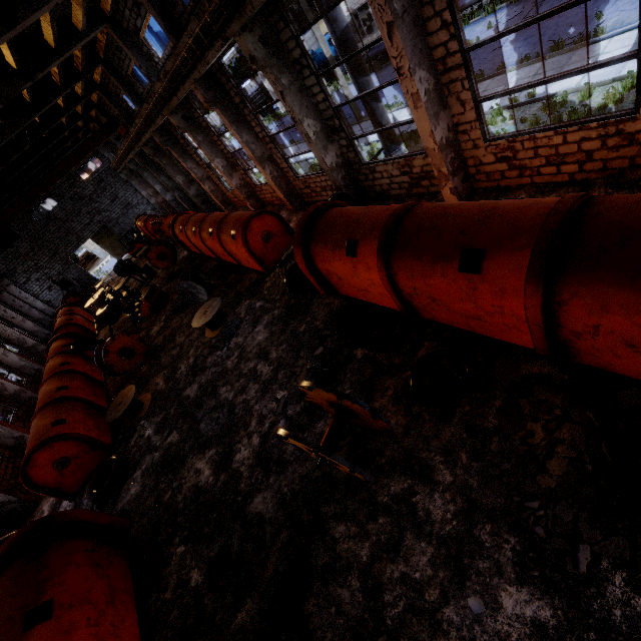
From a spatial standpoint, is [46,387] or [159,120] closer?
[46,387]

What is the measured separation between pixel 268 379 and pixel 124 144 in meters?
26.2

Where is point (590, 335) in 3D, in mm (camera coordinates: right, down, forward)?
(3757, 202, 4461)

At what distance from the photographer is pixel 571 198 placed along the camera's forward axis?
14.9ft

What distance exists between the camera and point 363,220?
747 cm

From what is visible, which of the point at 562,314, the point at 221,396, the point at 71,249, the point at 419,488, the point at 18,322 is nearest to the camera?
the point at 562,314

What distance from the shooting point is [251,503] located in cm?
711

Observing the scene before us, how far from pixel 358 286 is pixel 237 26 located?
7.81m

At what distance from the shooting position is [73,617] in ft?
19.7

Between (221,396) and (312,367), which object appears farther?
(221,396)

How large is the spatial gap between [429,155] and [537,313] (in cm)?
558

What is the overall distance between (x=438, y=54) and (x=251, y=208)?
14.2 meters

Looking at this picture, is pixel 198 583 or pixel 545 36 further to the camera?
pixel 545 36

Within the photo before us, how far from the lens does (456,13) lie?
6.36 meters

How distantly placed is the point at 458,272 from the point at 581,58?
12.1 meters

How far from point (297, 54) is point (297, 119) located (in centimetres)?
164

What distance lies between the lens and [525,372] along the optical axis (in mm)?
5582

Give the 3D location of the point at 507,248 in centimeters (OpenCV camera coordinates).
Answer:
(281, -108, 482)

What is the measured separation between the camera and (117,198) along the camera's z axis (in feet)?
123

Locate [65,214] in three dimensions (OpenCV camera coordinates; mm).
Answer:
(-27910, -11570, 35094)

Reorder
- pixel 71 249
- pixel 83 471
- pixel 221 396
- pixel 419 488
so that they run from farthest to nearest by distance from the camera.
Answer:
1. pixel 71 249
2. pixel 83 471
3. pixel 221 396
4. pixel 419 488

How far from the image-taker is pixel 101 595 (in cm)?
671

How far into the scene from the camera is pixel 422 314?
736 centimetres
